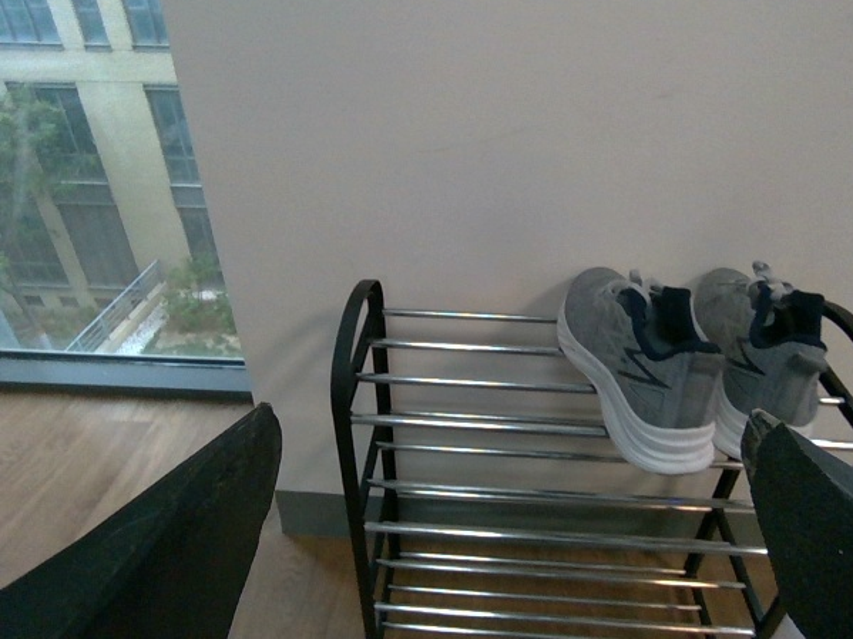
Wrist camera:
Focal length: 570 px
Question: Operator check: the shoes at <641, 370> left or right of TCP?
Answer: right

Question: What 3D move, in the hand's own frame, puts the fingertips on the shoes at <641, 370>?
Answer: right 13.9 centimetres / down 19.9 centimetres / forward 28.4 centimetres

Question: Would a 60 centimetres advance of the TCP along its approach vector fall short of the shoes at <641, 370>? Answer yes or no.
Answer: no

